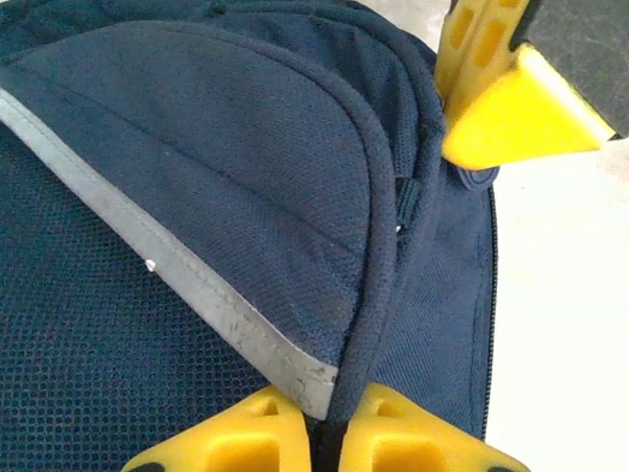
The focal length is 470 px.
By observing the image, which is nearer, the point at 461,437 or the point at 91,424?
the point at 461,437

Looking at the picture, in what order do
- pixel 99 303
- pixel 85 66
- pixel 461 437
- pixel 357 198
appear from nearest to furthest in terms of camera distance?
pixel 461 437
pixel 357 198
pixel 99 303
pixel 85 66

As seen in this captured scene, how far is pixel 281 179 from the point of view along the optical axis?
104mm

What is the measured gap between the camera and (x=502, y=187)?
264 millimetres

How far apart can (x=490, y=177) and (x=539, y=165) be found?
14.6 cm

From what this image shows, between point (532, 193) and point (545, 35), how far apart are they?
7.29 inches

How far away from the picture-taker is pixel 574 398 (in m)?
0.21

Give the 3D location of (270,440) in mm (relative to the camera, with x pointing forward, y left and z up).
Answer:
(71, 7, -31)

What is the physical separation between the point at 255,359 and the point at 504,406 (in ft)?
0.56

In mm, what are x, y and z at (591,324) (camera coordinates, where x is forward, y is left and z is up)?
(229, -137, -44)

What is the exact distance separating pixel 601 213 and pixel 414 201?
20.5 cm

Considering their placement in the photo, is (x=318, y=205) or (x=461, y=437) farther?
(x=318, y=205)

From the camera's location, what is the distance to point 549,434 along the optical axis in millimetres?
209

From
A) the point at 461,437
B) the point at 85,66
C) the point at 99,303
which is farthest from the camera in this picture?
the point at 85,66

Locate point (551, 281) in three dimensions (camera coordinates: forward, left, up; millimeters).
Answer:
(240, -122, -23)

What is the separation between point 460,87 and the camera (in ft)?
0.39

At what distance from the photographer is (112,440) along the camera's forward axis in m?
0.10

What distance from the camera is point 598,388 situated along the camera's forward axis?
8.52 inches

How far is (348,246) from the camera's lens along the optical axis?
0.299 ft

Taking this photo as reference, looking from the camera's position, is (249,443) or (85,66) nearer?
(249,443)

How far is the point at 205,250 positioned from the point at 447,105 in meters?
0.07

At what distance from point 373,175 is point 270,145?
2.6 cm

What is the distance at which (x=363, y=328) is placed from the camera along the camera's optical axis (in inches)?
3.30
